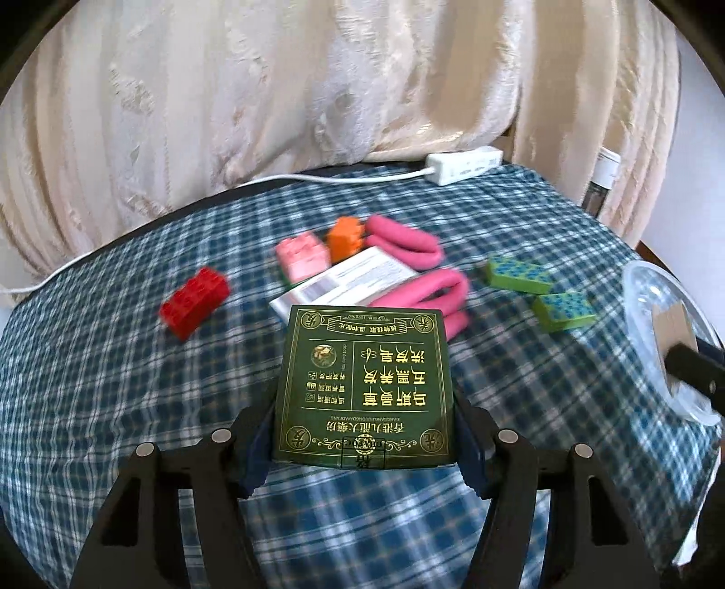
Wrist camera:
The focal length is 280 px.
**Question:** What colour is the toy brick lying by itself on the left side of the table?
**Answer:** Red

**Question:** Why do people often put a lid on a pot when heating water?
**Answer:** A lid keeps the heat in, so the water boils sooner.

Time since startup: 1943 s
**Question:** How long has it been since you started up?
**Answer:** It has been 1943 seconds since I started up.

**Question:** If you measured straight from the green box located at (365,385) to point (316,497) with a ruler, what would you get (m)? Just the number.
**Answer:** 0.08

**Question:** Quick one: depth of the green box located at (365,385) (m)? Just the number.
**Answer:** 0.10

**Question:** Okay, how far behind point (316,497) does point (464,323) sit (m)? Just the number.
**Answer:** 0.07

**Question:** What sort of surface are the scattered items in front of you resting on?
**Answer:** A table with a checked cloth

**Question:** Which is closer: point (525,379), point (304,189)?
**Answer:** point (525,379)

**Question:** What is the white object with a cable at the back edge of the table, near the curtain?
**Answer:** A power strip

